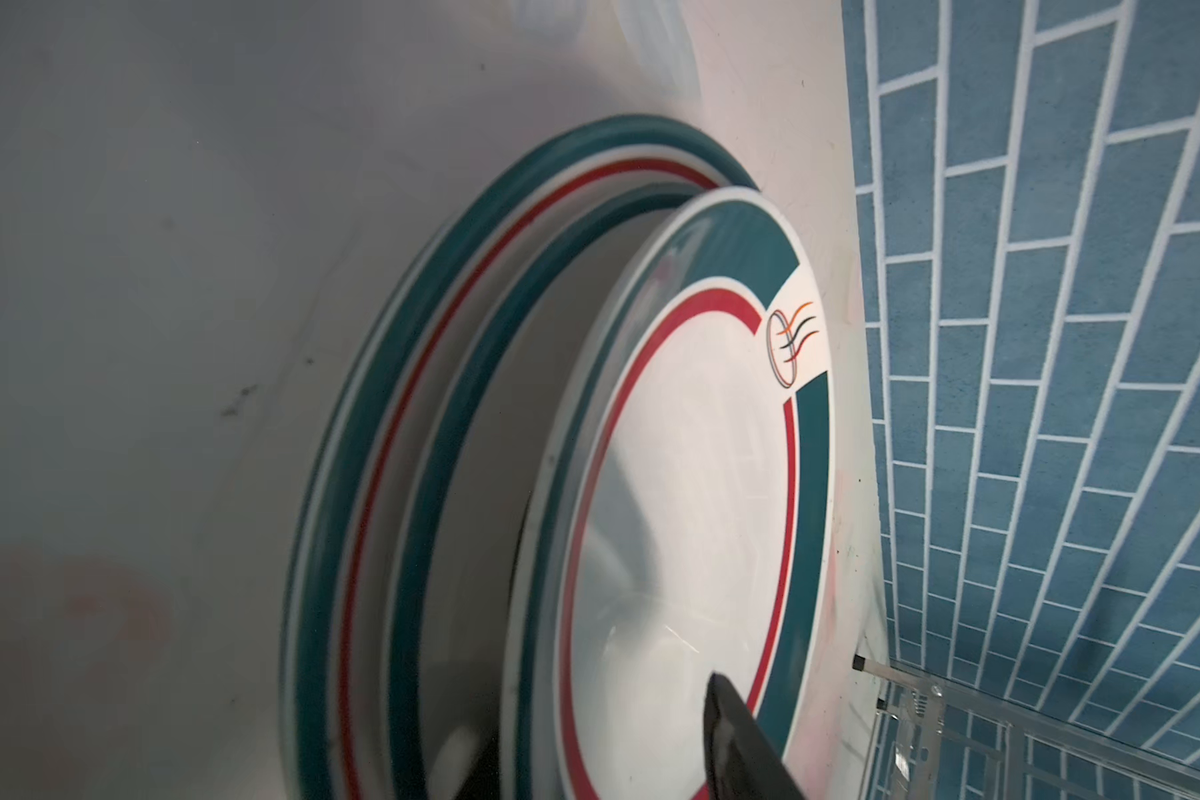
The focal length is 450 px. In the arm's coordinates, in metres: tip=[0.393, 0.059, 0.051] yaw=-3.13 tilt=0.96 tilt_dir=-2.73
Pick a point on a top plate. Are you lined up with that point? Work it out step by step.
Top plate: pixel (692, 485)
Where the gripper would land if lowered straight down: (562, 648)
Gap right in the picture ≈ 0.055 m
Gap up in the picture ≈ 0.025 m
Picture right, in the arm's axes = (cos(yaw), sin(yaw)) = (cos(-3.13), sin(-3.13)) = (-1.000, -0.012)
Picture up, in the arm's axes = (-sin(yaw), cos(yaw)) = (0.012, -1.000)
Move = gap right * picture right + gap up * picture up = 0.055 * (-1.000, -0.012) + 0.025 * (0.012, -1.000) = (-0.055, -0.026) m
Target = tip + move = (0.393, 0.059) + (-0.055, -0.026) = (0.338, 0.033) m
Distance to move = sqrt((-0.055)^2 + (-0.026)^2) = 0.061 m
Lined up (within 0.02 m)? 0.061 >= 0.02, so no
